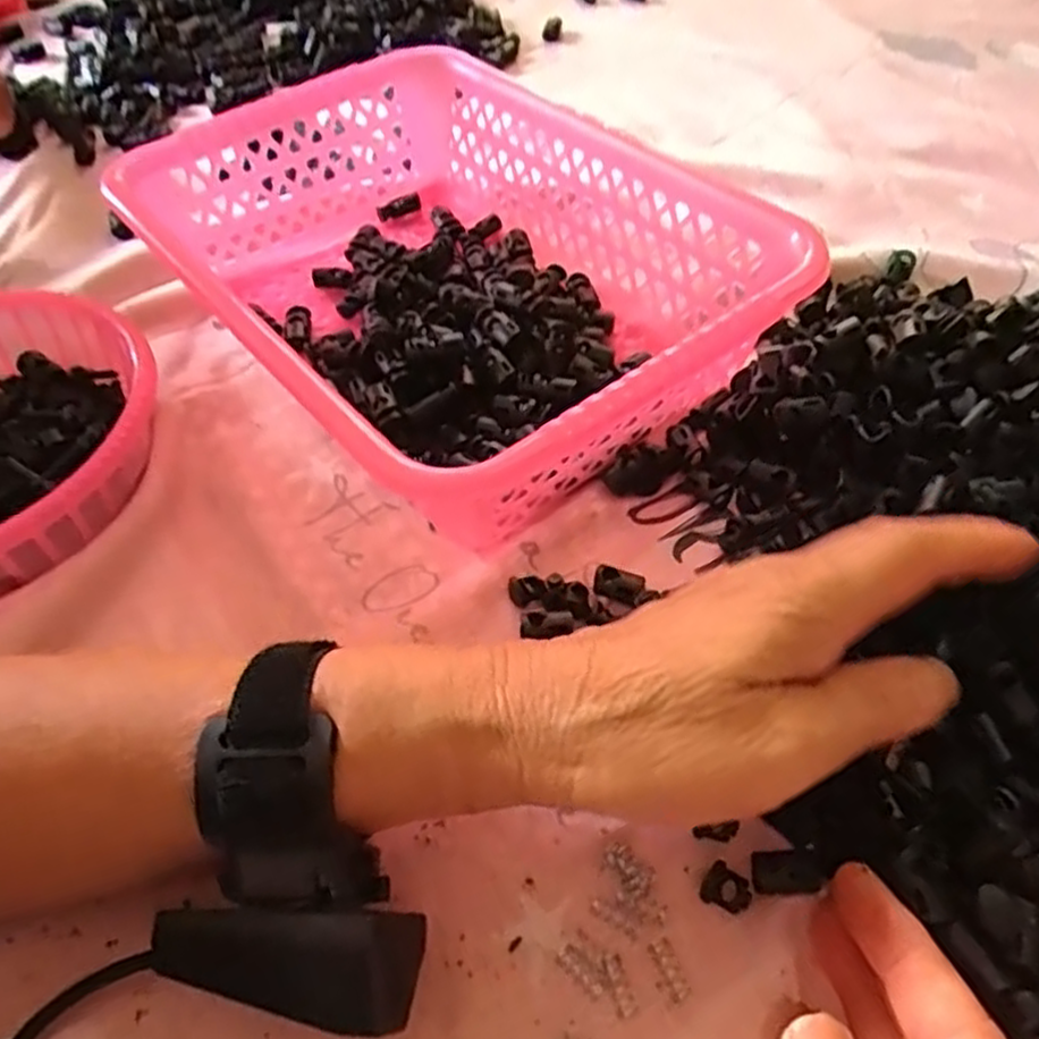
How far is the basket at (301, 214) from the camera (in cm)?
39.2
